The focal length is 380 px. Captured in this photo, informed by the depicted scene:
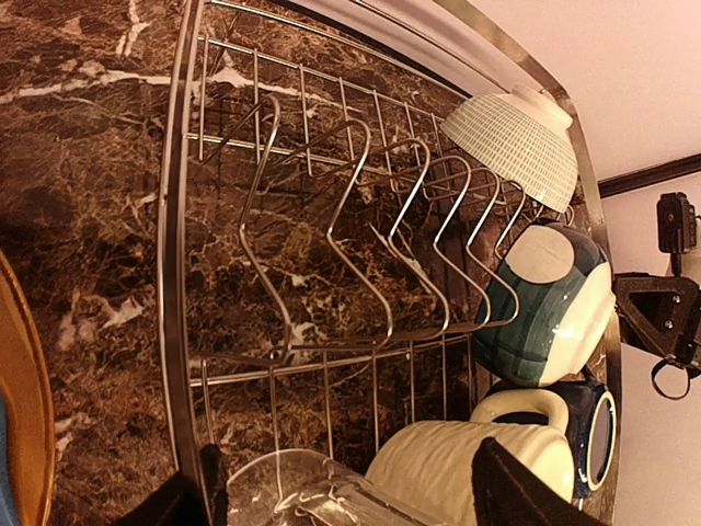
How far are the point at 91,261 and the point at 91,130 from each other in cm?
6.6

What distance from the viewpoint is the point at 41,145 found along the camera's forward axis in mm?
134

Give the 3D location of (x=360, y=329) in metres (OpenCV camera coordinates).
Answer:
(0.012, 0.040, 0.230)

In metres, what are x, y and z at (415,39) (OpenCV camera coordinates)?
(0.072, -0.218, 0.317)

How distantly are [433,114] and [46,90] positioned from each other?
0.985 feet

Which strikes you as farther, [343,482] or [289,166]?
[289,166]

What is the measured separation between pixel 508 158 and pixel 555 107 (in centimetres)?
5.6

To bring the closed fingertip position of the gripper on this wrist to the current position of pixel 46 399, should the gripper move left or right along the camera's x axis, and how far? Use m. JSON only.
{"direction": "left", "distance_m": 0.104}

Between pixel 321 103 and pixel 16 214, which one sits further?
pixel 321 103

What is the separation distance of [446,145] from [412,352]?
0.618ft

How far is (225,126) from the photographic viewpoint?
197mm

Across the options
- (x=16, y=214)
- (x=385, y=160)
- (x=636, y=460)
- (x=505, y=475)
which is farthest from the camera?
(x=636, y=460)

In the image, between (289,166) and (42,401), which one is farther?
(289,166)

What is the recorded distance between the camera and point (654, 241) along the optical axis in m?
0.608

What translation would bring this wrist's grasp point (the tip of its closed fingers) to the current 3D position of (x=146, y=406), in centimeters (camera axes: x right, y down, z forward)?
(-9.3, 1.1, 5.7)

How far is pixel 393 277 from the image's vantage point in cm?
25.3

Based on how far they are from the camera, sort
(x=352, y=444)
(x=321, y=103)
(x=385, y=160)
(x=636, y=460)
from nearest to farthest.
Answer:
(x=352, y=444), (x=321, y=103), (x=385, y=160), (x=636, y=460)

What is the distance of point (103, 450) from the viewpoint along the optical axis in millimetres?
132

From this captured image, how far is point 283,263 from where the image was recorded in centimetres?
20.6

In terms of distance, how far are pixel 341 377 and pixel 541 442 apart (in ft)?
0.388

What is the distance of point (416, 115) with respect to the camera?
304mm

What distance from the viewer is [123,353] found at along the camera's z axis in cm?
14.8

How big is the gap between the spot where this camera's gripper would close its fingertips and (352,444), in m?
0.131

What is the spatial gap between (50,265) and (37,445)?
8.0 cm

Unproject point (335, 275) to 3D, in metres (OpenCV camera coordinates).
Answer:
(-0.003, 0.007, 0.225)

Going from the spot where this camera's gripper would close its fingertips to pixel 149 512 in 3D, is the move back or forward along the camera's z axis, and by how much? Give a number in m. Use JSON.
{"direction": "back", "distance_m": 0.035}

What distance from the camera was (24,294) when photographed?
124 millimetres
